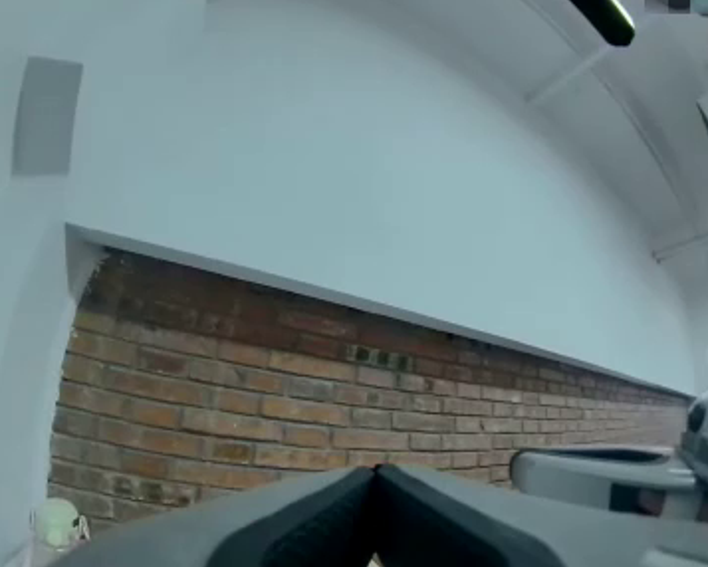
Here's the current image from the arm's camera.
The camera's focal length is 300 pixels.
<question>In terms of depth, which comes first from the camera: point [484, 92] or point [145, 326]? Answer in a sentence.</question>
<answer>Point [145, 326] is closer.</answer>
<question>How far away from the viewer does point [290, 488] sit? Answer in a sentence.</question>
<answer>The depth is 7.9 cm.</answer>
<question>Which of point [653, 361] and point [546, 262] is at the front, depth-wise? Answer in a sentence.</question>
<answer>Point [546, 262] is nearer the lens.</answer>
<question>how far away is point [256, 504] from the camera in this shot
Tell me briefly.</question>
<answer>6.8 cm or so.</answer>
